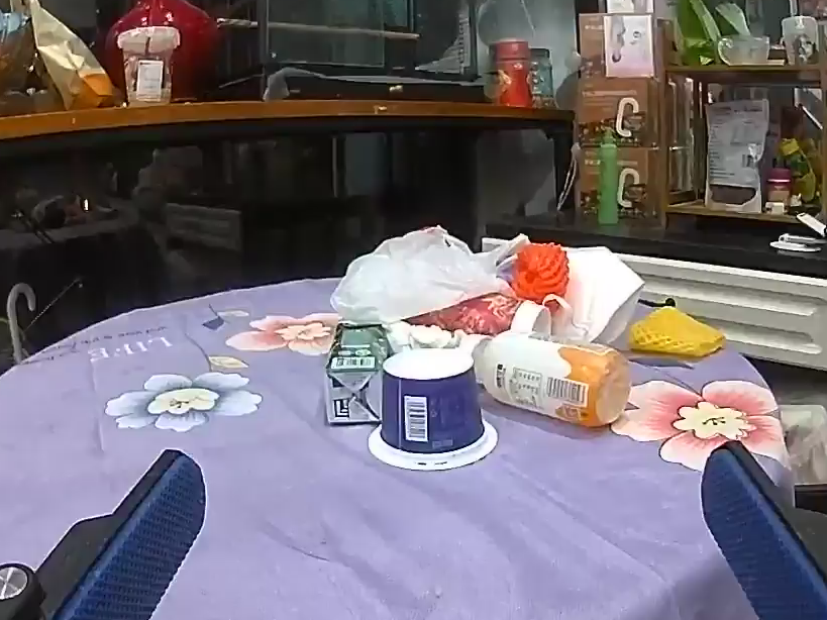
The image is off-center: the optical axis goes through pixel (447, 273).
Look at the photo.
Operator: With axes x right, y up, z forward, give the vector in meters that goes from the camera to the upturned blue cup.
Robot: (-0.014, -0.090, 0.402)
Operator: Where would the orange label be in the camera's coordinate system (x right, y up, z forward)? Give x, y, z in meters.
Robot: (0.076, -0.077, 0.439)
